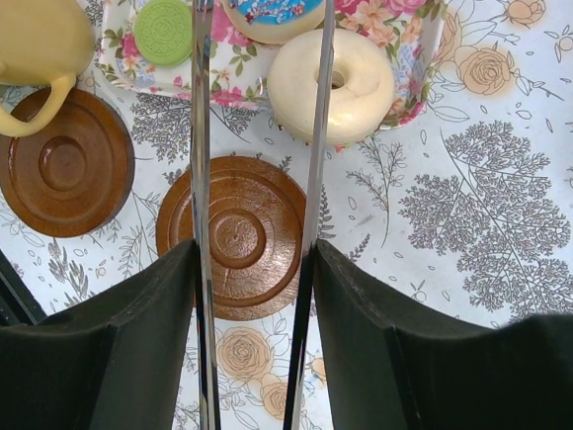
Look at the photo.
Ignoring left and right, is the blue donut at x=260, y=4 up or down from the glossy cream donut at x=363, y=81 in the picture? up
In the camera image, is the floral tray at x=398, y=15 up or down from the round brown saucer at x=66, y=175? up
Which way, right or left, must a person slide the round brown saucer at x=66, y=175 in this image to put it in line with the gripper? right
